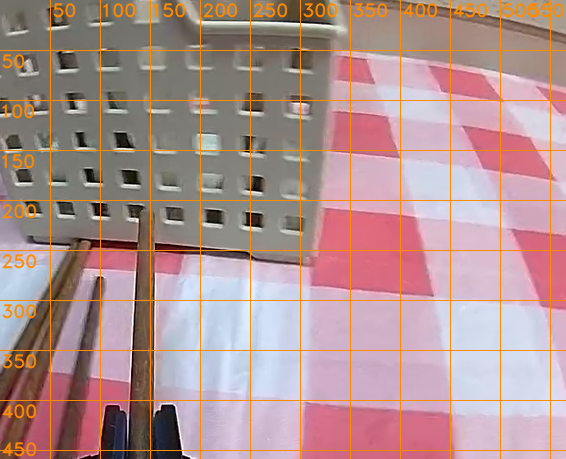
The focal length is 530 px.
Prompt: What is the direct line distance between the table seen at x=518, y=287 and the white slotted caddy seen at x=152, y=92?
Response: 18.3 centimeters

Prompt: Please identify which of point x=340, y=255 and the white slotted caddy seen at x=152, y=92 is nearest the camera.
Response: the white slotted caddy seen at x=152, y=92

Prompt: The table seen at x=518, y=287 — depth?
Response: 23.3 centimeters

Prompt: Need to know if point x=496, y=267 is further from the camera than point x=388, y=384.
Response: yes

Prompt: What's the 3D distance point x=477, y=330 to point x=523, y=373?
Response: 2.8 centimeters

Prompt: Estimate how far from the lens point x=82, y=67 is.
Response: 17.6 centimeters

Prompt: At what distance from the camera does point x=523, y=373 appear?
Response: 19.5 centimeters

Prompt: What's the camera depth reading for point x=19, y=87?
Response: 18.2 centimeters

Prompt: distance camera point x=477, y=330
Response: 21.2 centimeters

